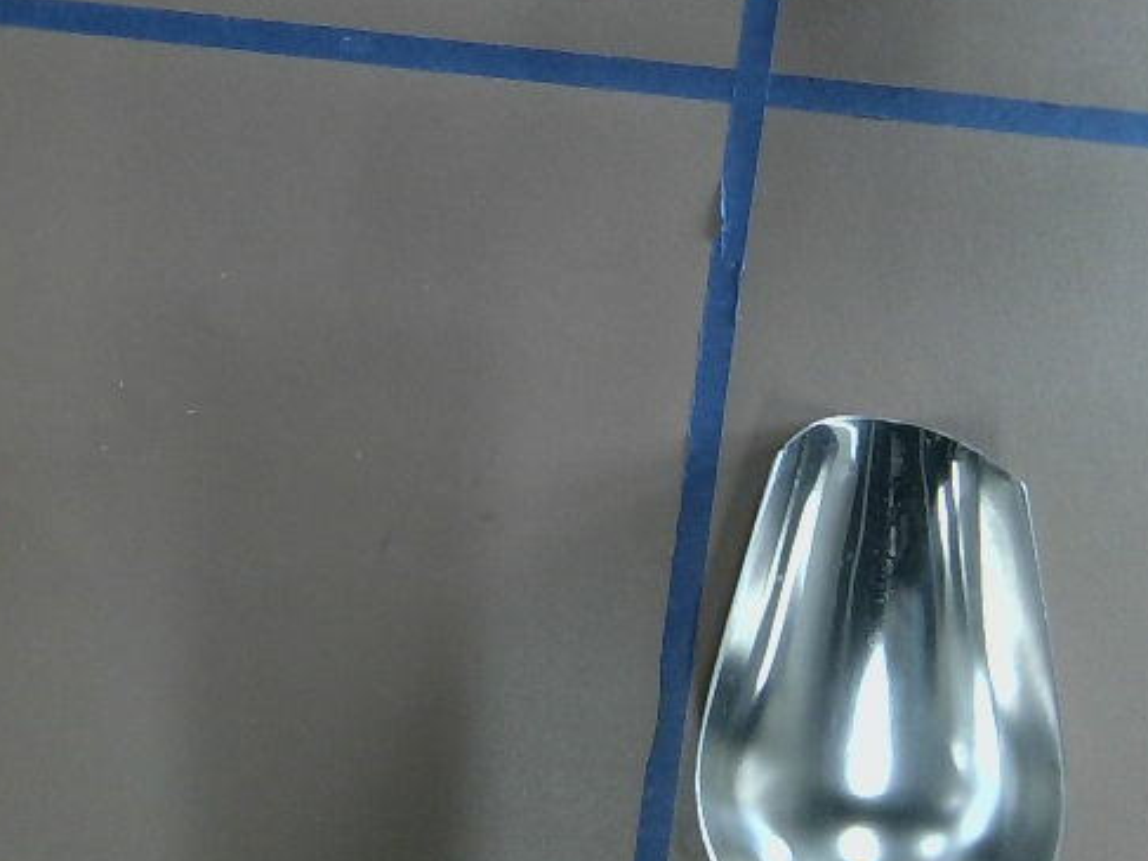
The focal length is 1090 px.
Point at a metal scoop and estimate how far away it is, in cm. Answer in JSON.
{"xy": [878, 744], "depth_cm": 30.8}
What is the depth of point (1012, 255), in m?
0.32
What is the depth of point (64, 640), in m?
0.34
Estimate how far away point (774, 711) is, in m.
0.31
